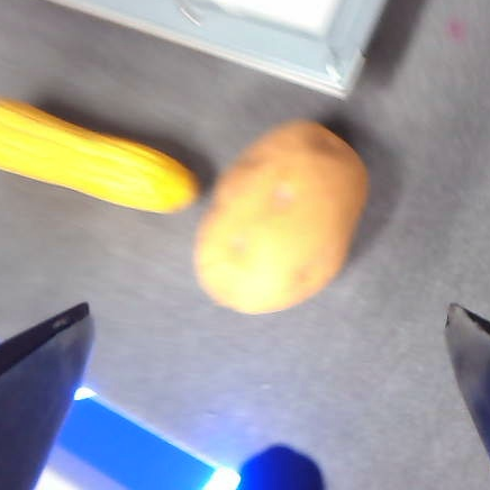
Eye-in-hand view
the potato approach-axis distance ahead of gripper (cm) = 7.5
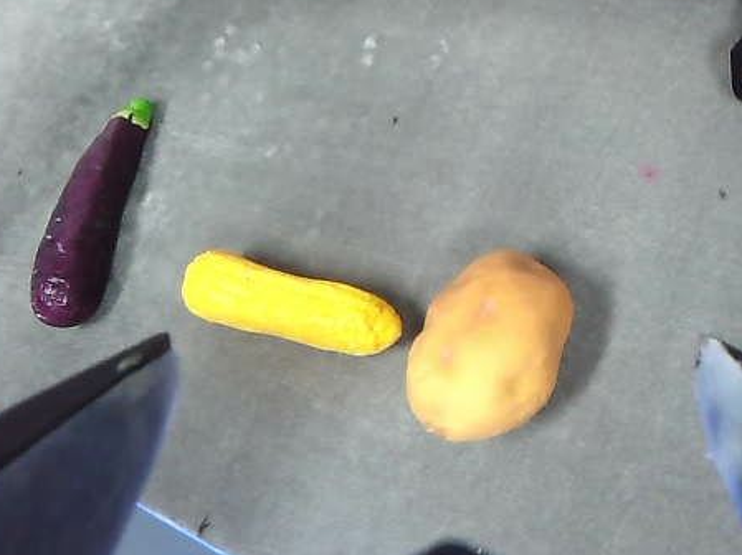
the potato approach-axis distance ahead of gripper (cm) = 15.5
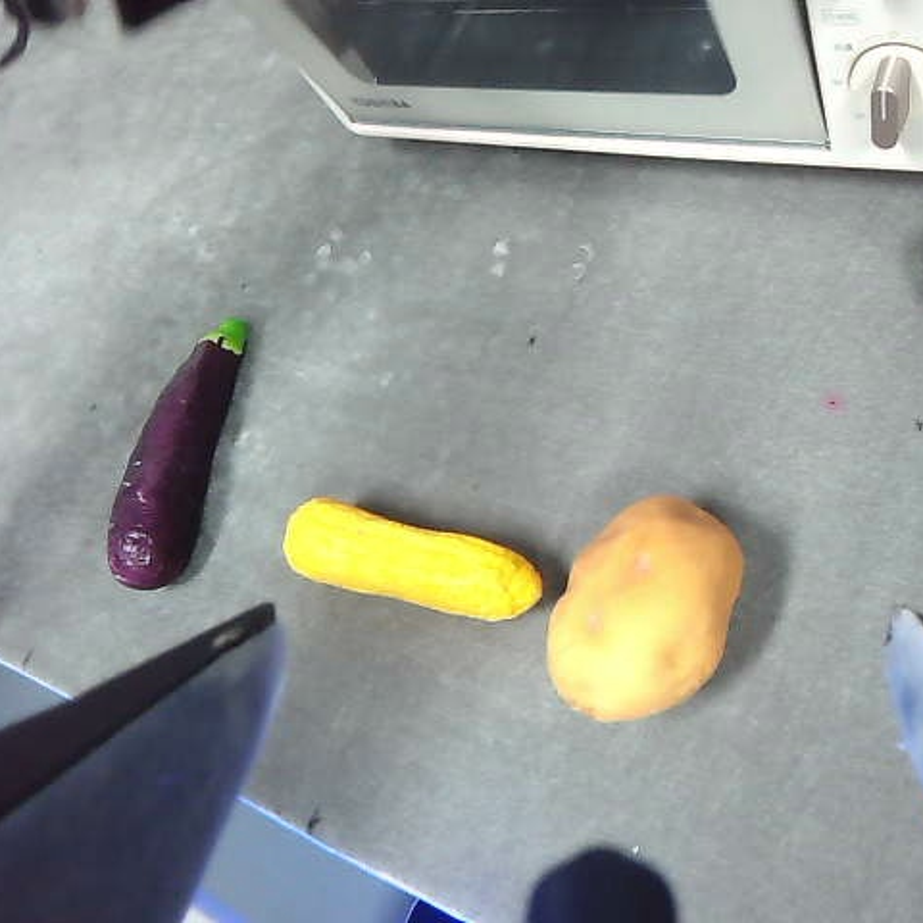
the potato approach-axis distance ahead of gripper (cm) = 15.2
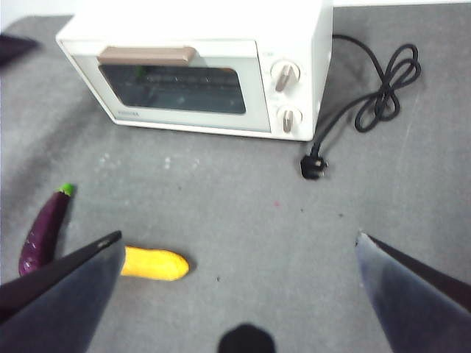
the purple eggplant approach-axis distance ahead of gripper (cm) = 28.0
